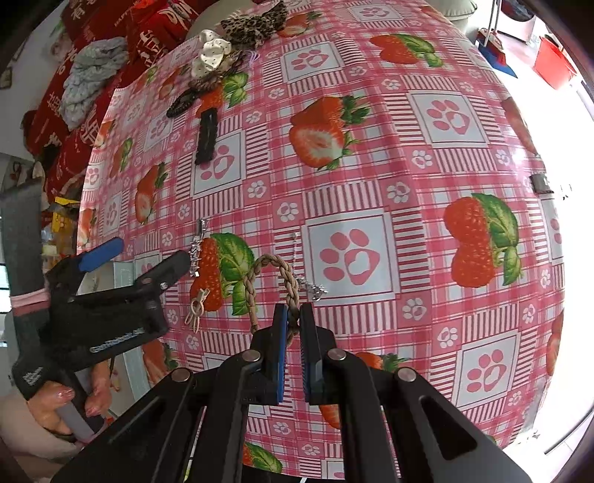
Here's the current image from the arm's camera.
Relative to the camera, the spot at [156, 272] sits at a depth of 13 centimetres.
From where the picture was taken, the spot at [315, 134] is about 20 centimetres away.
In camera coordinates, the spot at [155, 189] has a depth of 27 centimetres.
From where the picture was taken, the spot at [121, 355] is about 28 centimetres away.
